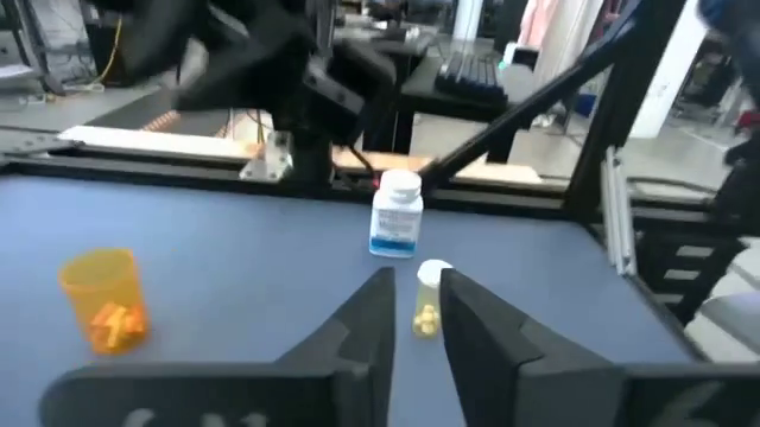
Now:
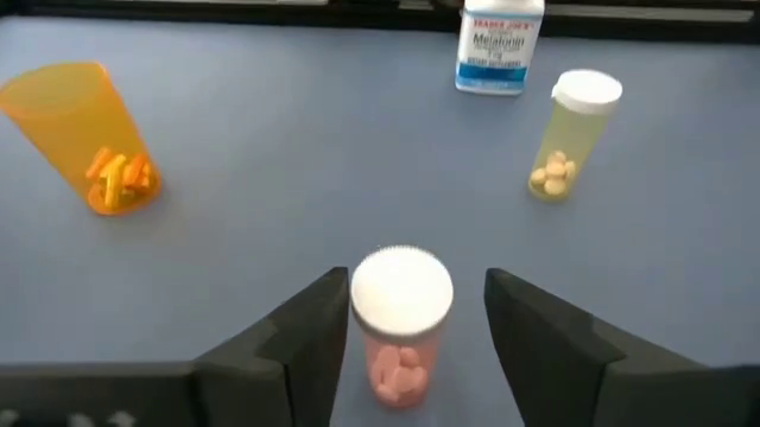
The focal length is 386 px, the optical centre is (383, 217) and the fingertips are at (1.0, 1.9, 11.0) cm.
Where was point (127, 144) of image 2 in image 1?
[132, 301]
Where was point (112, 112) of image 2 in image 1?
[127, 281]
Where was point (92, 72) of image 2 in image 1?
[123, 258]
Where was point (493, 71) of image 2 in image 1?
[393, 243]
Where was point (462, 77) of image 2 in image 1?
[373, 246]
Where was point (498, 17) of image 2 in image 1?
[394, 212]
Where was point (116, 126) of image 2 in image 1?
[128, 290]
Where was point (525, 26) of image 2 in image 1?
[411, 219]
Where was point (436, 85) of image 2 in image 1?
[355, 247]
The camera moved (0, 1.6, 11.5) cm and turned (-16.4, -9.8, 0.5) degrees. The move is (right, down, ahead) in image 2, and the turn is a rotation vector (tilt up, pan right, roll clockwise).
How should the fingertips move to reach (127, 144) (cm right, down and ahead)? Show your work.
Match in image 1: (132, 301)
Lens distortion: small
Corrected for the turn = (132, 301) rotated by (16.4, 9.8, -0.5) degrees = (221, 188)
Shift in x = 221 - 127 = 94 px
Pixels from centre = 221 - 383 = -162 px
Depth = (focal length * move right - pixels from centre * move ahead) / shift = (386 * 0 - (-162) * 11.5) / 94 = (0 - (-1863)) / 94 = 1863 / 94 = 19.8 cm
Right of the camera ~ -13.3 cm
Down from the camera ~ -3.8 cm
From the fingertips = (right, down, depth) - fingertips = (-13.3, -3.8, 19.8) - (1.0, 1.9, 11.0) = (-14.3, -5.7, 8.8) cm
Between the fingers? no
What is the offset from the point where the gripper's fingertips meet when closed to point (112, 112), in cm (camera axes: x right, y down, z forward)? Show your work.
Match in image 1: (127, 281)
Lens distortion: small
Corrected for the turn = (127, 281) rotated by (16.4, 9.8, -0.5) degrees = (215, 170)
Shift in x = 215 - 112 = 103 px
Pixels from centre = 215 - 383 = -168 px
Depth = (focal length * move right - pixels from centre * move ahead) / shift = (386 * 0 - (-168) * 11.5) / 103 = (0 - (-1932)) / 103 = 1932 / 103 = 18.8 cm
Right of the camera ~ -13.4 cm
Down from the camera ~ -5.2 cm
From the fingertips = (right, down, depth) - fingertips = (-13.4, -5.2, 18.8) - (1.0, 1.9, 11.0) = (-14.4, -7.1, 7.8) cm
Between the fingers? no
